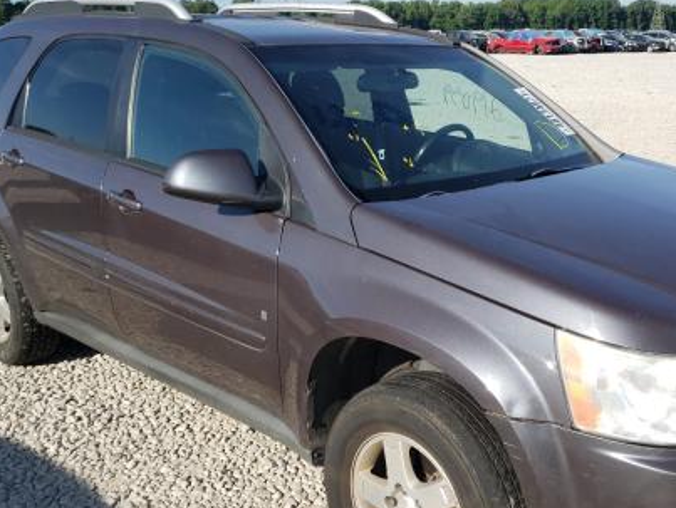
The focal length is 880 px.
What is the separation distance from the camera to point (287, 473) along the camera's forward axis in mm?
3691

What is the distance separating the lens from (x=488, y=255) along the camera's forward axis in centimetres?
249

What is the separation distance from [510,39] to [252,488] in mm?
48982

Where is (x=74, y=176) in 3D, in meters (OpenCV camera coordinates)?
(-1.14, -0.34, 3.94)

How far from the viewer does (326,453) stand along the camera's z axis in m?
2.93

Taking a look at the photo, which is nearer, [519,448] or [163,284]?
[519,448]

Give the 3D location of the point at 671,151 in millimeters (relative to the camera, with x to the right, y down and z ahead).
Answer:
(4338, -1334, 11120)

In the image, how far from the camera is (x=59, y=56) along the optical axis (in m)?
4.35

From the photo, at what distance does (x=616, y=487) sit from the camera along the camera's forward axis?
2.20 m

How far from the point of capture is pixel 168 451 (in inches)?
154

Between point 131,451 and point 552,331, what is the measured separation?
2296mm

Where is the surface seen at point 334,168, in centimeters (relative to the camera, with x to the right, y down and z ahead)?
(-1, -29, 298)

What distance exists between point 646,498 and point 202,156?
172cm

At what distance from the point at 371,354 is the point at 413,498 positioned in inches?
21.0

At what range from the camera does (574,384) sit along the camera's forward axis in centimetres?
224

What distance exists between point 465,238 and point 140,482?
1.87m

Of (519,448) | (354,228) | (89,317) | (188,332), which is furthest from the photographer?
(89,317)

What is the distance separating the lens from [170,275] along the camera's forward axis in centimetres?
343

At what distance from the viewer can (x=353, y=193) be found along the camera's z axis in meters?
2.91

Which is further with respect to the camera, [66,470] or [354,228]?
[66,470]

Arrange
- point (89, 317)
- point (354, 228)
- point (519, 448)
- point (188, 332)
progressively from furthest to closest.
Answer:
point (89, 317)
point (188, 332)
point (354, 228)
point (519, 448)

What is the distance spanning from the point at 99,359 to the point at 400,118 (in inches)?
95.1

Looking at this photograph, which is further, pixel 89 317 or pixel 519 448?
pixel 89 317
